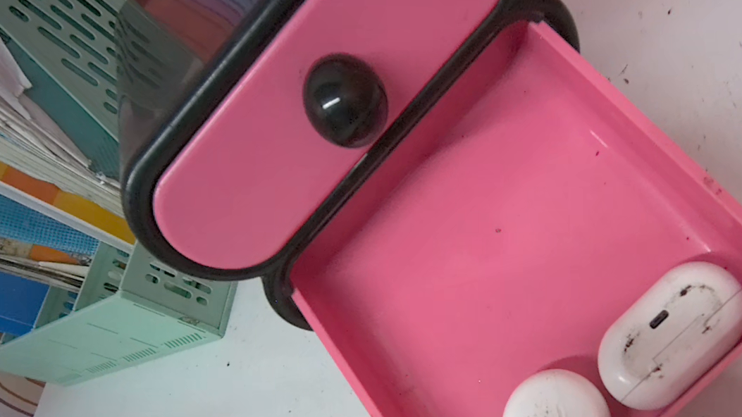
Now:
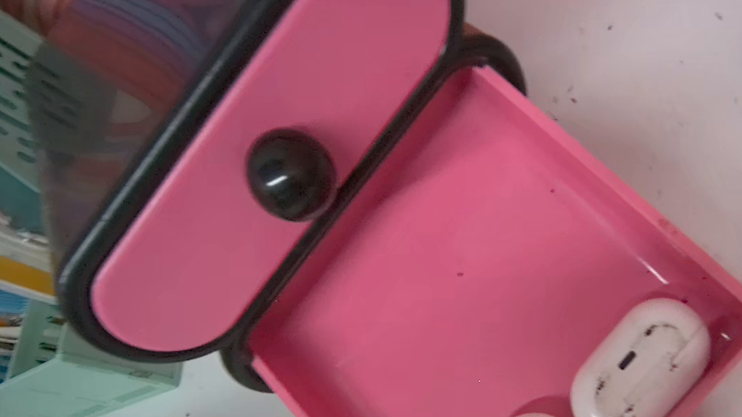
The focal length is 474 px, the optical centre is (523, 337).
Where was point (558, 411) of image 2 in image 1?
[585, 371]
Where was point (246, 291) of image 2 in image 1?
[293, 218]
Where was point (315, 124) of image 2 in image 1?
[373, 55]
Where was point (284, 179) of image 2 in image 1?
[338, 101]
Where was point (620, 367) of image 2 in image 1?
[651, 325]
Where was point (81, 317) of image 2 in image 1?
[143, 222]
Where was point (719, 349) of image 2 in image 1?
out of view
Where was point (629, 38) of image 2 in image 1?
[687, 22]
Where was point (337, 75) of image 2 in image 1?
[397, 9]
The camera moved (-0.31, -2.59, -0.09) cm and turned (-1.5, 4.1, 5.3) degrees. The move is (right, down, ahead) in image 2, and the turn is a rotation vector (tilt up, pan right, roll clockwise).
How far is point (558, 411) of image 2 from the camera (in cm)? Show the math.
Match in image 1: (585, 371)
Lens distortion: small
Corrected for the turn = (585, 371) rotated by (1.5, -4.1, -5.3) degrees = (553, 354)
Parallax in y = 354 - 411 = -57 px
Pixels from centre = 354 - 337 = 17 px
Depth = (focal length * move down - pixels from centre * move ahead) / parallax = (474 * (-2.59) - 17 * (-0.09)) / (-57) = (-1227.66 - (-1.53)) / (-57) = -1226.13 / (-57) = 21.5 cm
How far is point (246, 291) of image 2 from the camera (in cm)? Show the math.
Match in image 1: (293, 218)
Lens distortion: small, but non-square pixels can throw off triangulation
Depth ≈ 20.2 cm
